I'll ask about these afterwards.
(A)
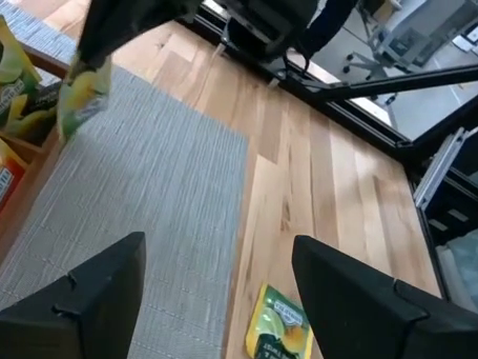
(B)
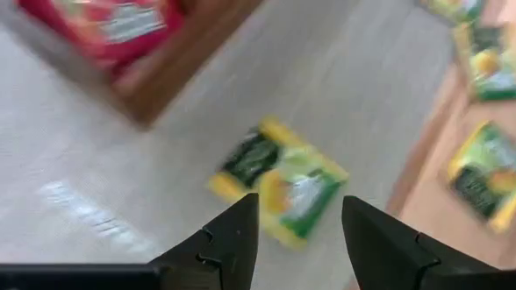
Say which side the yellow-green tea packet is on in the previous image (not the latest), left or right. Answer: left
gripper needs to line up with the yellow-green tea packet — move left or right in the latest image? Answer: right
